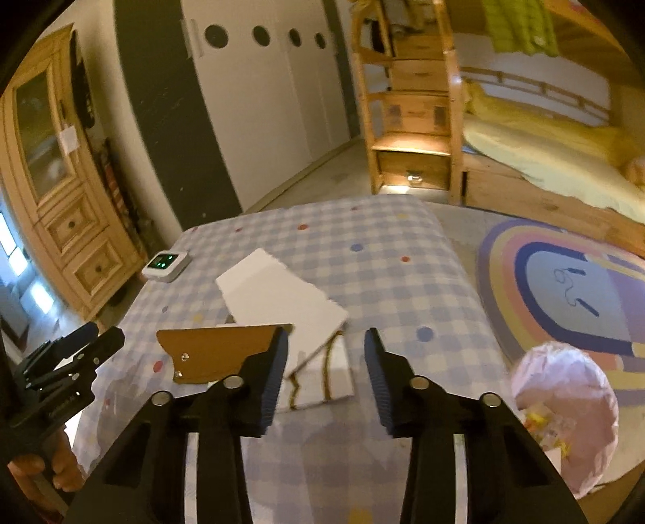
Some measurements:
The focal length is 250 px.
Prompt: What's the depth of the spot at (318,429) in this frame?
(A) 148 millimeters (B) 76 millimeters
Response: A

Prompt: Depth to the spot at (359,475), please.
(A) 25 millimeters (B) 54 millimeters (C) 118 millimeters (D) 11 millimeters
Response: C

Prompt: distance from camera to the spot at (222,376)?
(A) 554 millimeters (B) 182 millimeters (C) 317 millimeters (D) 968 millimeters
Response: B

Prompt: how far is the spot at (222,376) from the spot at (318,194) in real life
(A) 9082 millimeters (B) 2636 millimeters (C) 1420 millimeters (D) 4893 millimeters
Response: C

Prompt: Is the distance from the camera to the spot at (476,140) greater than the distance to the spot at (417,441)?
(A) No (B) Yes
Response: B

Prompt: depth from camera for the spot at (318,194)
(A) 1027 millimeters (B) 1477 millimeters
Response: B

Prompt: how far is the spot at (318,429) from the spot at (359,475) in real life
(A) 205 millimeters (B) 96 millimeters (C) 21 millimeters (D) 44 millimeters
Response: D

